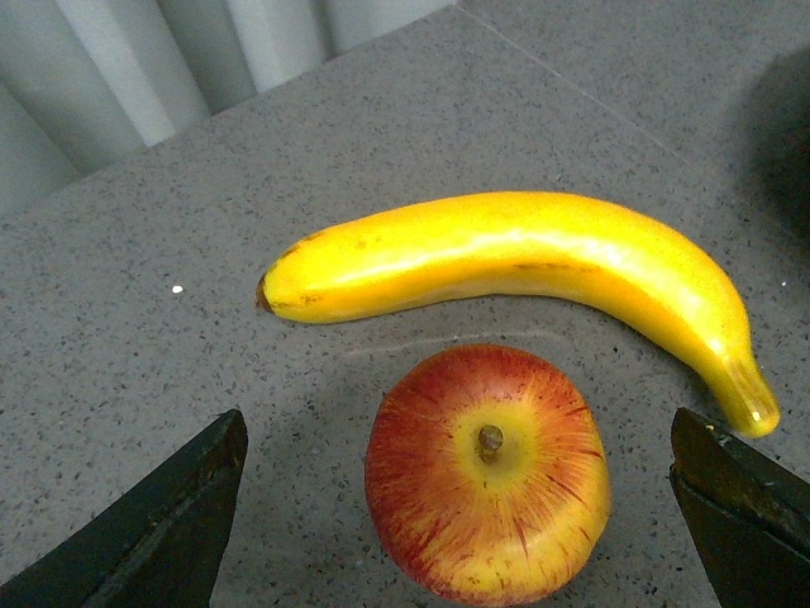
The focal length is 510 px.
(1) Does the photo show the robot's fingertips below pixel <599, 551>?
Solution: No.
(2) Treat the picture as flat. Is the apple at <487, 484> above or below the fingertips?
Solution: In the picture, the apple at <487, 484> is below the fingertips.
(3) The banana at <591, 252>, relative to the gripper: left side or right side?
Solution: The banana at <591, 252>? right.
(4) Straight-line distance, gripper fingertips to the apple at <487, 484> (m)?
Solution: Approximately 0.033 m.
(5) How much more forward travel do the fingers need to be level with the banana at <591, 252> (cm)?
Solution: 9.6 cm from the fingertips.
